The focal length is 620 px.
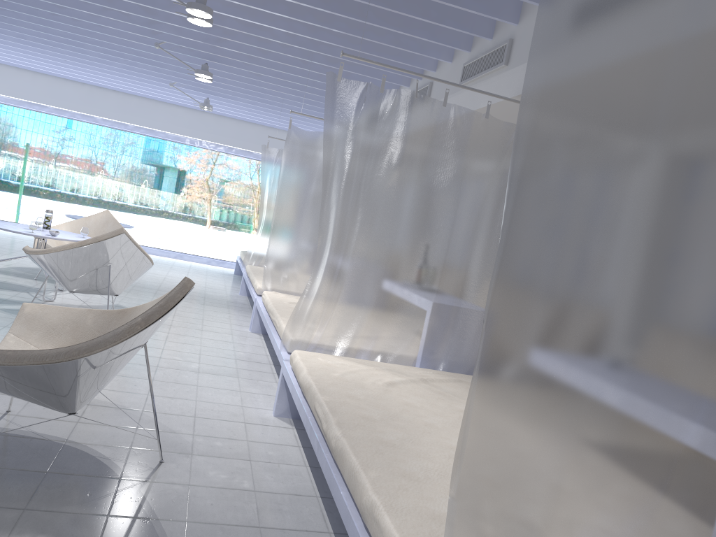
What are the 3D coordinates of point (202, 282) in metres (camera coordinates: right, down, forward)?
(-2.04, 0.18, 8.12)

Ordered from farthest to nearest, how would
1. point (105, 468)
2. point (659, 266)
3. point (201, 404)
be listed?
point (201, 404)
point (105, 468)
point (659, 266)

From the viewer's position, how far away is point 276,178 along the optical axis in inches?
300

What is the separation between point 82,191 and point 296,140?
7458 mm

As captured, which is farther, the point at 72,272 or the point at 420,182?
the point at 72,272

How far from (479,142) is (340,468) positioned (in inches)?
85.0

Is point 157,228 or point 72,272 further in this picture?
point 157,228

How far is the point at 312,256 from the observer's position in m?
5.57

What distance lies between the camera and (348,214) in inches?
133

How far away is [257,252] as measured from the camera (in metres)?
7.64

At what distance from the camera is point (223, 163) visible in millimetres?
11893

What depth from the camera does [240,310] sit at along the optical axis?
6.55 metres

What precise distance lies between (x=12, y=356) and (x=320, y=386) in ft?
3.79

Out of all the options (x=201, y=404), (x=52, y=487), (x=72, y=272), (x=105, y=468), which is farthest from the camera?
(x=72, y=272)

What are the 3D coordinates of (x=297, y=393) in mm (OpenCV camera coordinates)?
(-273, 564, 2802)

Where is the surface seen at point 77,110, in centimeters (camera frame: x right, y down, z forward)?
(-433, -244, 959)

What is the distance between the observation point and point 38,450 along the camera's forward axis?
93.9 inches

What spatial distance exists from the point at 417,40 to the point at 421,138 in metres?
1.55

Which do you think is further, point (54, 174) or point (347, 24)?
point (54, 174)

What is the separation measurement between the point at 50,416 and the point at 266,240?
199 inches

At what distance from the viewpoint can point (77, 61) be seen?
7909mm

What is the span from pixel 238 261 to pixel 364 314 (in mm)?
6117

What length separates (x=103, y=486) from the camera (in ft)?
7.26
